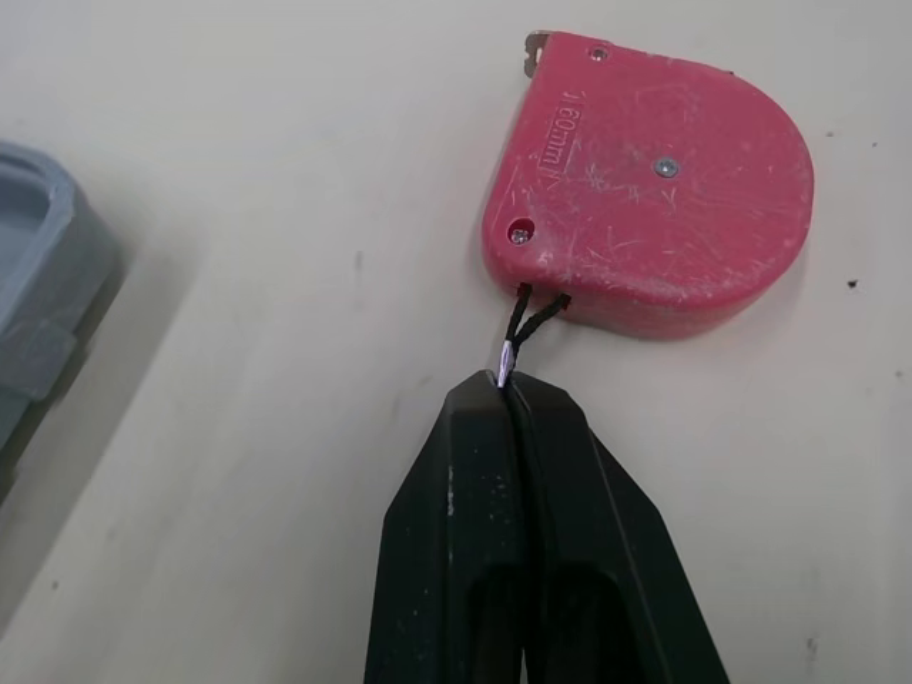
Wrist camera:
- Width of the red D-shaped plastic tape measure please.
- approximately 5.6 centimeters
